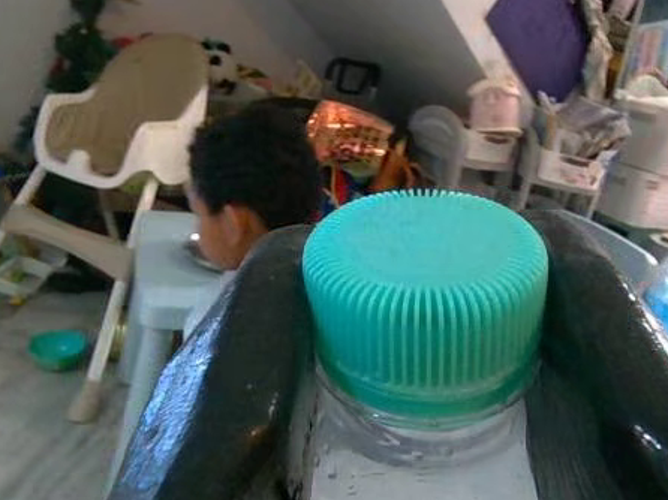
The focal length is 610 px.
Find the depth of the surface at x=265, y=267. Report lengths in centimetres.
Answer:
7.8 cm
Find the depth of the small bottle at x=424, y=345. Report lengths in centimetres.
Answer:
6.5 cm
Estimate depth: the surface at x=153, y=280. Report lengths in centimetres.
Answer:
112.2 cm
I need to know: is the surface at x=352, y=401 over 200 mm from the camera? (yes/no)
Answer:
no
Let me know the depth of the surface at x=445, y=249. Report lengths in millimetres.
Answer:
74 mm
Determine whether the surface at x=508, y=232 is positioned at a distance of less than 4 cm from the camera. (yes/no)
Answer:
no
